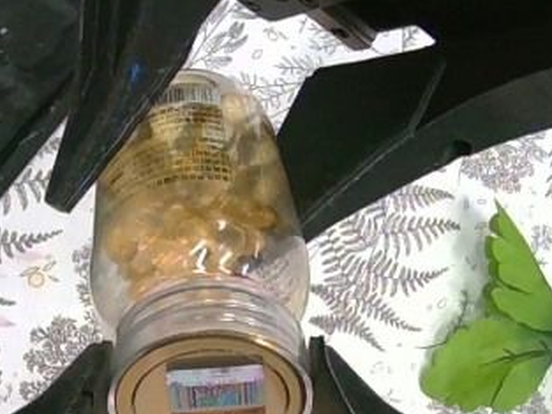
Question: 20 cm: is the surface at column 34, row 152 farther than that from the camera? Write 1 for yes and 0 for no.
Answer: 1

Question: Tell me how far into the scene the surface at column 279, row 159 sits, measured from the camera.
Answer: 18.4 cm

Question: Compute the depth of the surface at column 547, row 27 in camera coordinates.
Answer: 15.6 cm

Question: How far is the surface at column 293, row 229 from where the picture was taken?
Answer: 16.1 cm

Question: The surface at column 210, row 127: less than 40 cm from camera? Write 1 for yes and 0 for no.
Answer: 1

